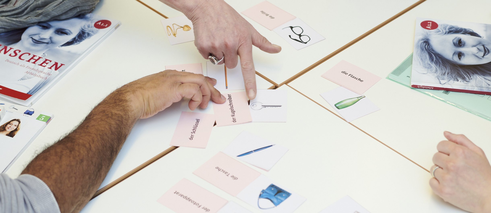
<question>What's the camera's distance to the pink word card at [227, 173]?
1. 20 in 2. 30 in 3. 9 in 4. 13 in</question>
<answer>1</answer>
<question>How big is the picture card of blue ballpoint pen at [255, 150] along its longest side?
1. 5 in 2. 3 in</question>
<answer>2</answer>
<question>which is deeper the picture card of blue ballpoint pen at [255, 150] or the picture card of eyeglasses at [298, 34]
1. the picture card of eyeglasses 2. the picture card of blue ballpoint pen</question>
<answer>1</answer>
